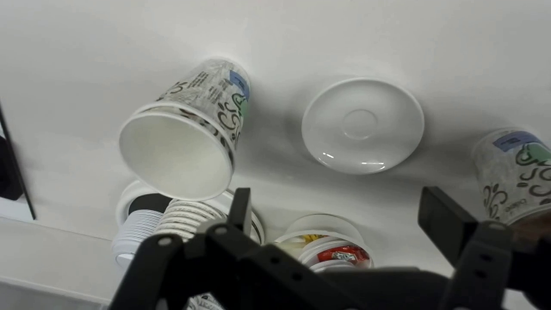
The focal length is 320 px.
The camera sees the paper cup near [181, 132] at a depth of 227 mm.
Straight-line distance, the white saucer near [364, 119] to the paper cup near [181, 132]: 190 mm.
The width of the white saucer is 119 mm.
